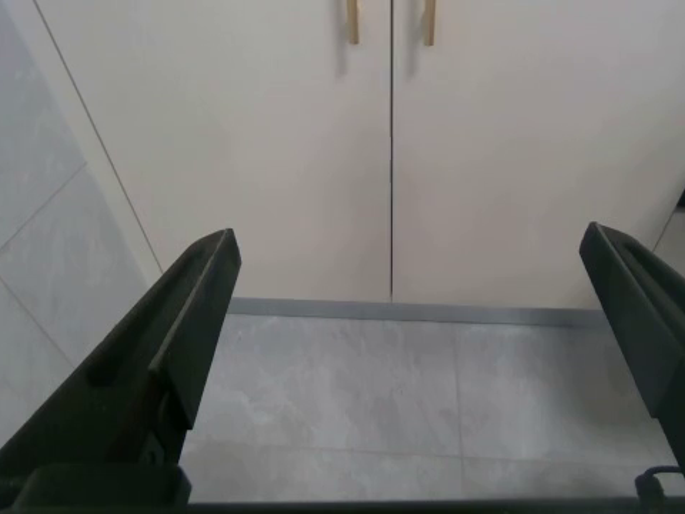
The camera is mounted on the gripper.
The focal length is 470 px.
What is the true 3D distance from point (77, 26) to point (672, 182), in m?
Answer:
0.759 metres
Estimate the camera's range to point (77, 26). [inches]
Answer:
20.8 inches
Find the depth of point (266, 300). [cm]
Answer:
92.7 centimetres
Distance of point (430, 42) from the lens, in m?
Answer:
0.485 metres
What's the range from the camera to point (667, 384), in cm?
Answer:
8.4 centimetres
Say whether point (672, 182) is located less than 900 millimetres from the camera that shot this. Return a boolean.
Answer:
True
